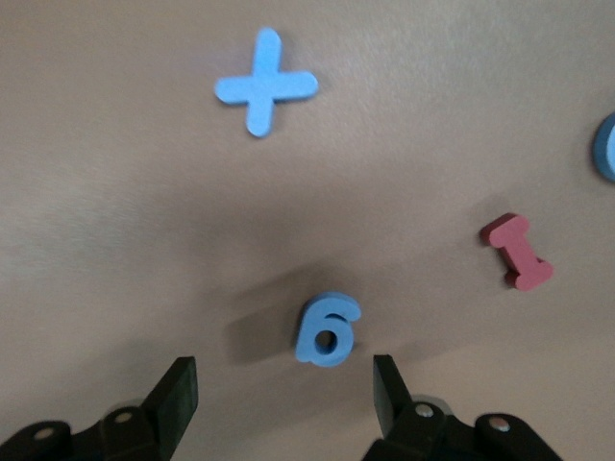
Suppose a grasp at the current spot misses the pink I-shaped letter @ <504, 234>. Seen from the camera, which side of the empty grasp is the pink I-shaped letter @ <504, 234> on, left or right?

right

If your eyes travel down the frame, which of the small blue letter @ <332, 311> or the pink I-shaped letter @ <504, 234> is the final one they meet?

the small blue letter

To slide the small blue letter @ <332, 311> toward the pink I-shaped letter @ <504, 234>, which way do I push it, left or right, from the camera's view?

right

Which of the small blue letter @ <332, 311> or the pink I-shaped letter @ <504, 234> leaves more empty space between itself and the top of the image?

the small blue letter

